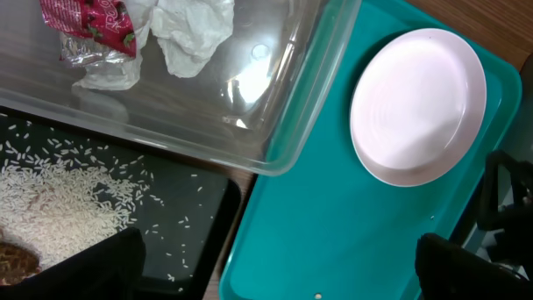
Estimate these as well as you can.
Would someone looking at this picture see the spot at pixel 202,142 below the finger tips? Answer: No.
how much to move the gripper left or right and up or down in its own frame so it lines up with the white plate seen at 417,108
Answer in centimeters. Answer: Go 17.0 centimeters to the right and 4.5 centimeters down.
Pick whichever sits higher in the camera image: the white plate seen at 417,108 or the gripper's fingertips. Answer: The white plate seen at 417,108 is higher in the camera image.
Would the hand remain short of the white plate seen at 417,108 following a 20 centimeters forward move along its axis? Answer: Yes
